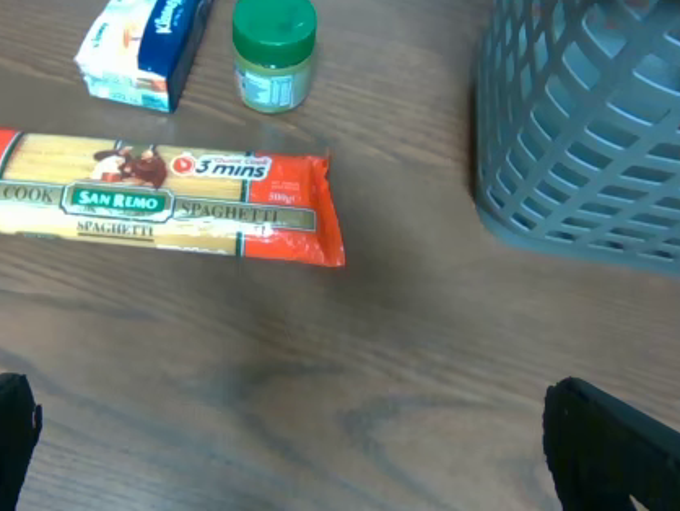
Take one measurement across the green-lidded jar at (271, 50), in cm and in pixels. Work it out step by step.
Physical size ≈ 6.1 cm
Endpoints: (235, 50), (313, 50)
Apparent size = 313 - 235 = 78 px
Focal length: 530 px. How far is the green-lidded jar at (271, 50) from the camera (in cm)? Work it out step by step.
Depth = focal length × physical size / apparent size = 530 × 6.1 / 78 = 41.4 cm
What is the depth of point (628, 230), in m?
0.361
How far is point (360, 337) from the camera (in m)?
0.376
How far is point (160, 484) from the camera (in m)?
0.325
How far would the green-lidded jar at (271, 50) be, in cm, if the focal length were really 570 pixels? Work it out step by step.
Depth = focal length × physical size / apparent size = 570 × 6.1 / 78 = 44.6 cm
